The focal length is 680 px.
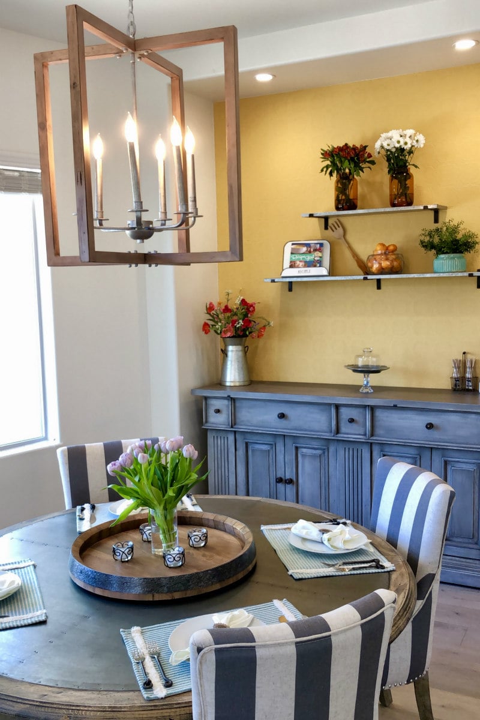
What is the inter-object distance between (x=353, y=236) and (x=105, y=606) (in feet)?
9.24

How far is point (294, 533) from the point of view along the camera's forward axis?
2092mm

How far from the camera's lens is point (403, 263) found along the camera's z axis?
12.5 feet

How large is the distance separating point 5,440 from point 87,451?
98 centimetres

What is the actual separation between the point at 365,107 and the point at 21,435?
263 centimetres

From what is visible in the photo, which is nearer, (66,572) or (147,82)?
(66,572)

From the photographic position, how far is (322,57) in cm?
348

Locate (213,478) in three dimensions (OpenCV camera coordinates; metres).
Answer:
(-0.16, 0.70, 4.03)

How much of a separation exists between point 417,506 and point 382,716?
836mm

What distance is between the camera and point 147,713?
4.22ft

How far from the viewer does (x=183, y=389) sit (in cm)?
406

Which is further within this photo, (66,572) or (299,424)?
(299,424)

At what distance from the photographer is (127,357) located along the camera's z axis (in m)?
4.03

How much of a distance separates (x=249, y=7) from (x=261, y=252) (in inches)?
56.5

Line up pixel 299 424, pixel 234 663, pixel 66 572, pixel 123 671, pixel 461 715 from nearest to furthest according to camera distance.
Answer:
1. pixel 234 663
2. pixel 123 671
3. pixel 66 572
4. pixel 461 715
5. pixel 299 424

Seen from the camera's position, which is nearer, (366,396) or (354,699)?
(354,699)

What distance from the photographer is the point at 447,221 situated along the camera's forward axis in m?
3.72

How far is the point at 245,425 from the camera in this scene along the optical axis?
387 centimetres

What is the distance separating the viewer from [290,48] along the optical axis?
3549mm

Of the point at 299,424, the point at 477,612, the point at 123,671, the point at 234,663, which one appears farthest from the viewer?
the point at 299,424

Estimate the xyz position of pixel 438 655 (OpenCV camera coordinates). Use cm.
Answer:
(80, 119, 275)

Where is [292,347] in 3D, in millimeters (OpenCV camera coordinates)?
(326, -76, 4230)

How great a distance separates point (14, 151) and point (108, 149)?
631 millimetres
